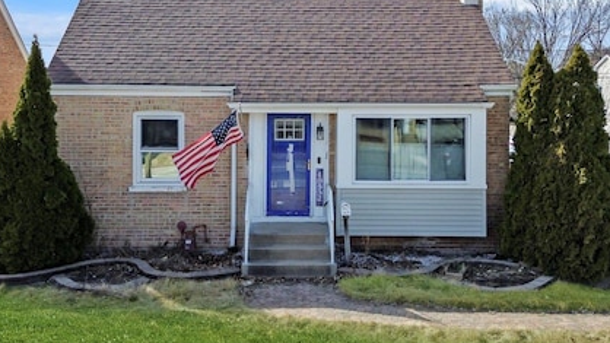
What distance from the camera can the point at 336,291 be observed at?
9.71 m

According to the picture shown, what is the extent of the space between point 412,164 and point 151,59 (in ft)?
18.9

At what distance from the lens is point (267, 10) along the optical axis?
14.2m

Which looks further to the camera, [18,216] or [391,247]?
[391,247]

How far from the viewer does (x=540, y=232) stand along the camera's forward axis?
10572 millimetres

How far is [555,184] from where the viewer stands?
1043 cm

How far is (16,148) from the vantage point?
407 inches

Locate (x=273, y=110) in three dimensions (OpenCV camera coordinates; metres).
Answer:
(-0.61, -1.19, 11.85)

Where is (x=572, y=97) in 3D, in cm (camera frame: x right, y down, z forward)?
(456, -127, 1051)

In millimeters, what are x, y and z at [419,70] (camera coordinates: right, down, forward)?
(2361, -2081, 12620)

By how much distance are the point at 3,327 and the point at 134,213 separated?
460 cm

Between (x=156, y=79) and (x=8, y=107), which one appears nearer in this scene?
(x=156, y=79)

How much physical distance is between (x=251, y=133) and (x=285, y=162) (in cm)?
89

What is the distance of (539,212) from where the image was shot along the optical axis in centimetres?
1063

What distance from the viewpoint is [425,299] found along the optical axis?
358 inches

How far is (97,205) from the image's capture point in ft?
39.2

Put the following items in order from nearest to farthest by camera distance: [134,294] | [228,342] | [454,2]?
1. [228,342]
2. [134,294]
3. [454,2]

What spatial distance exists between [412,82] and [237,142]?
3755 millimetres

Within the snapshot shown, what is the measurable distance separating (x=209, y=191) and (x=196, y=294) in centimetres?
314

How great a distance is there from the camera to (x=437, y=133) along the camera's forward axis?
1209cm

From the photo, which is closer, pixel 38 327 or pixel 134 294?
pixel 38 327

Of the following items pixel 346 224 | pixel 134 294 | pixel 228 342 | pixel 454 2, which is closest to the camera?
pixel 228 342

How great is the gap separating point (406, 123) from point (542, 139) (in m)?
2.52
